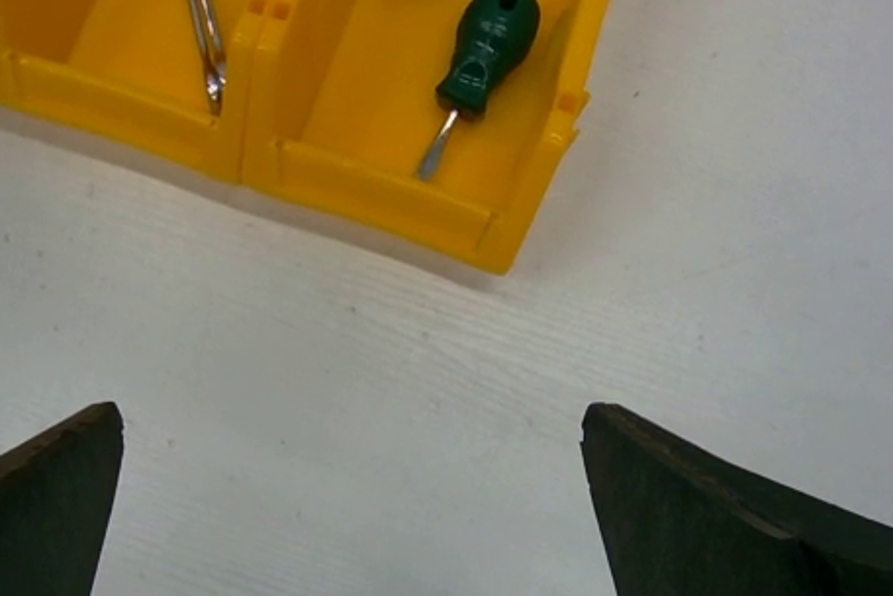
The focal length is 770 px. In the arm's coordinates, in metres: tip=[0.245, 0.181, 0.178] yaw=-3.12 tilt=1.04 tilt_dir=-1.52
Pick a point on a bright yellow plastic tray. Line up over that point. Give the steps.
Bright yellow plastic tray: pixel (71, 24)
Spot straight below the gripper: (375, 444)
Gap right in the image ≈ -0.139 m
Gap up in the image ≈ 0.193 m
Image right, in the arm's axes = (cos(yaw), sin(yaw)) = (cos(-3.12), sin(-3.12)) = (-1.000, -0.022)
Image up, in the arm's axes = (-sin(yaw), cos(yaw)) = (0.022, -1.000)
Move = gap right * image right + gap up * image up = -0.139 * (-1.000, -0.022) + 0.193 * (0.022, -1.000) = (0.143, -0.190) m
Target = tip + move = (0.245, 0.181) + (0.143, -0.190) = (0.388, -0.009) m
Distance to move = sqrt(0.143^2 + (-0.190)^2) = 0.238 m
Lined up before moving (within 0.02 m)? 0.238 >= 0.02, so no
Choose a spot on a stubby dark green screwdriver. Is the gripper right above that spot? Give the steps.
Stubby dark green screwdriver: pixel (498, 26)
Spot straight below the gripper: (375, 444)
Gap right in the image ≈ 0.057 m
Gap up in the image ≈ 0.176 m
Image right, in the arm's axes = (cos(yaw), sin(yaw)) = (cos(-3.12), sin(-3.12)) = (-1.000, -0.022)
Image up, in the arm's axes = (-sin(yaw), cos(yaw)) = (0.022, -1.000)
Move = gap right * image right + gap up * image up = 0.057 * (-1.000, -0.022) + 0.176 * (0.022, -1.000) = (-0.053, -0.177) m
Target = tip + move = (0.245, 0.181) + (-0.053, -0.177) = (0.192, 0.004) m
Distance to move = sqrt((-0.053)^2 + (-0.177)^2) = 0.185 m
Lined up (within 0.02 m)? 0.185 >= 0.02, so no
